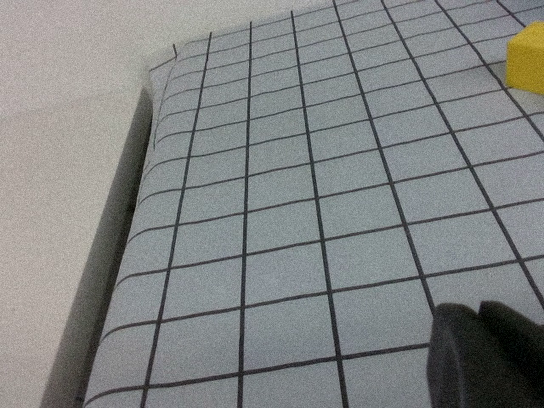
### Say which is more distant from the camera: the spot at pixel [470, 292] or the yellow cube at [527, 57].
The yellow cube at [527, 57] is the more distant one.

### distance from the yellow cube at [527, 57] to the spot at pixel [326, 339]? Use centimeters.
Roughly 24 centimeters in a straight line.

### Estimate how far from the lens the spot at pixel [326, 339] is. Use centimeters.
25 centimeters or so.

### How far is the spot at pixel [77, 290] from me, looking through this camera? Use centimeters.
Estimated at 38 centimeters.

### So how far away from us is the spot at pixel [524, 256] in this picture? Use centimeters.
The depth is 26 centimeters.

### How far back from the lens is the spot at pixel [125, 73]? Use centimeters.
Roughly 61 centimeters from the viewpoint.

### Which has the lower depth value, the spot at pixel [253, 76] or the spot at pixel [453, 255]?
It looks like the spot at pixel [453, 255] is nearer.

